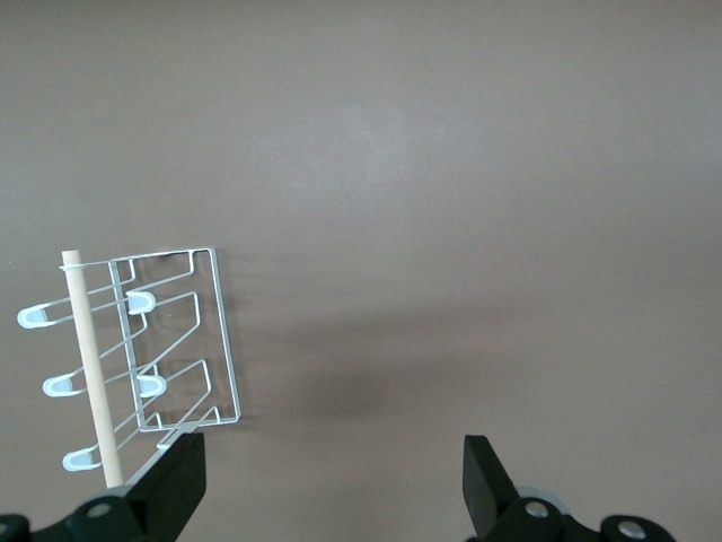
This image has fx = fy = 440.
[request] the depth at the rack at <170, 351> in mm?
[reply] 565 millimeters
[request] Give the depth of point <364, 419> relative to the camera. Use mm.
[reply] 568 millimeters
[request] Point <179, 269> — depth in mm?
[reply] 549 millimeters
[request] Along the viewing direction, how far away is point <5, 341> in mm?
[reply] 569 millimeters
